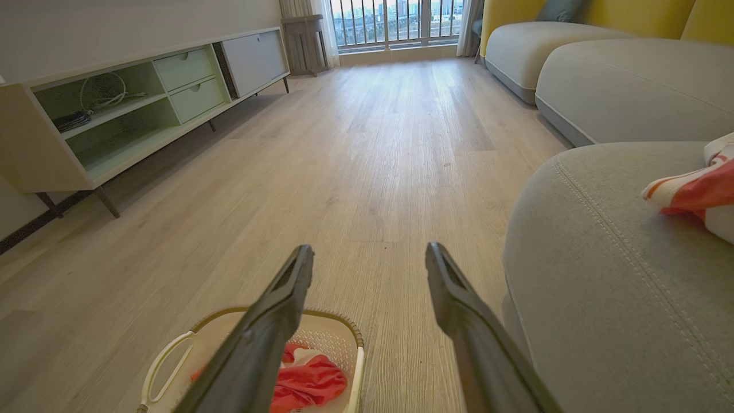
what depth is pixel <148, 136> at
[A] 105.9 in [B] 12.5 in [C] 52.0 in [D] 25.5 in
C
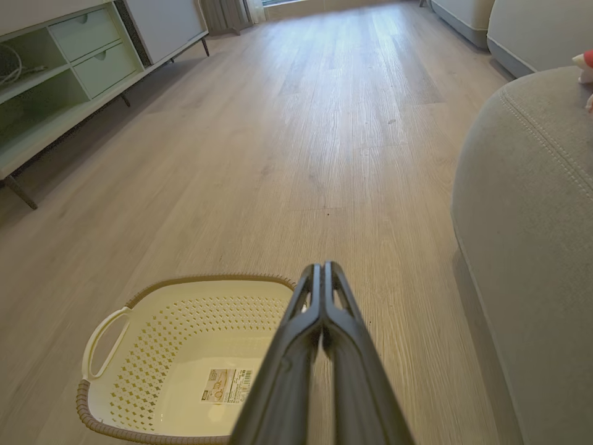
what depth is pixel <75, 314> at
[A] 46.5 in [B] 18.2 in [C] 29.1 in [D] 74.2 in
C
